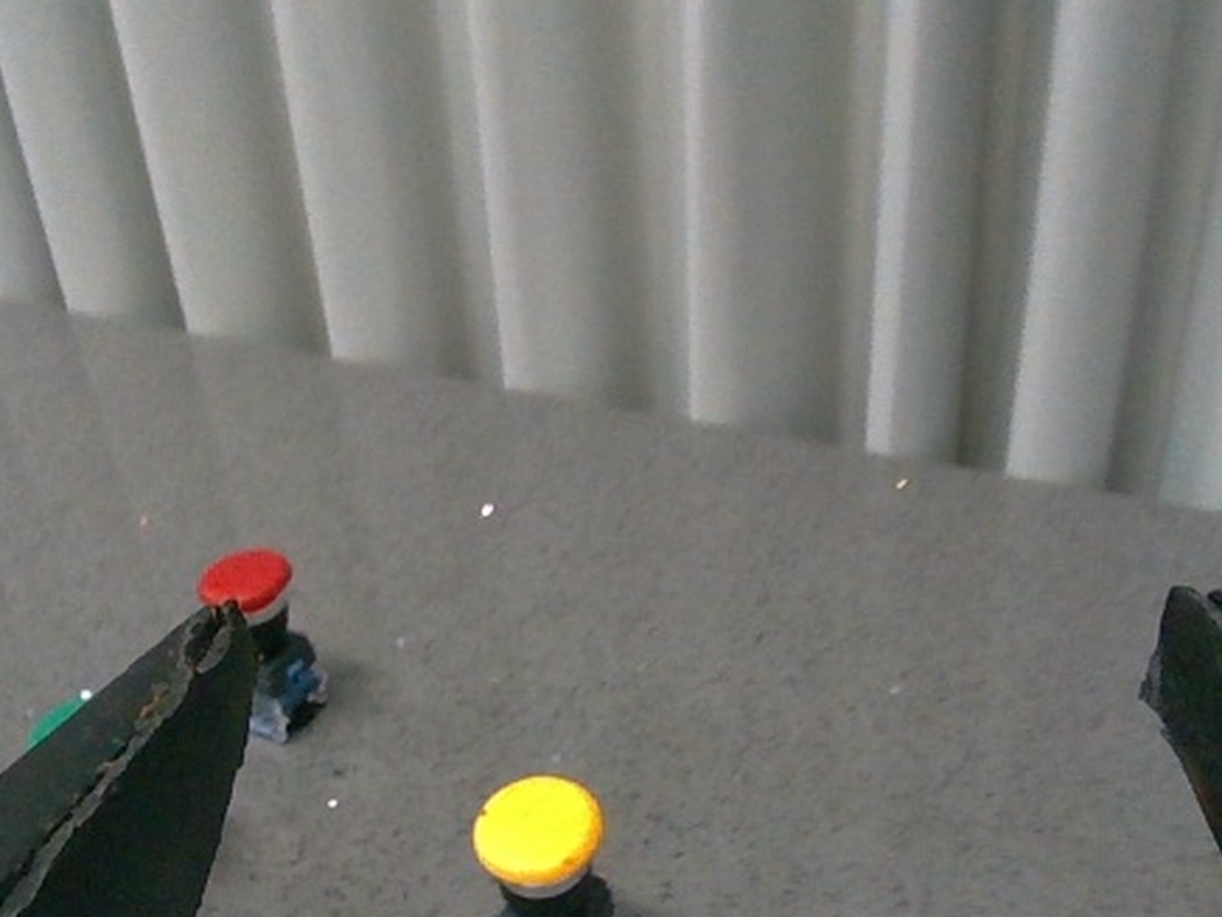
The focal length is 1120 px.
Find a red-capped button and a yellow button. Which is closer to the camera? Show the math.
Red-capped button: pixel (250, 579), depth ≈ 45.8 cm
Yellow button: pixel (536, 831), depth ≈ 32.6 cm
Depths: 32.6 < 45.8
Answer: yellow button
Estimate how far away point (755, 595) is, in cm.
54.3
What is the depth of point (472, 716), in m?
0.481
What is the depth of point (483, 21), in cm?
65.2
